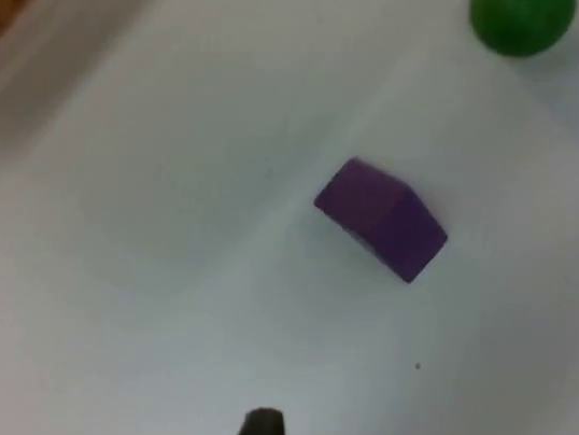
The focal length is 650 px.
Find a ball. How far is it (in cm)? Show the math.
Position in the image: (522, 22)
Edges: (472, 29), (568, 29)
Apparent size = 568 - 472 = 96 px
Actual size ≈ 4.0 cm
Distance = focal length · actual size / apparent size = 650 · 4.0 / 96 = 27.1 cm
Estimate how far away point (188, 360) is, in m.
0.300
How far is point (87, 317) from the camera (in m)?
0.301
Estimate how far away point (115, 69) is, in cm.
30.6
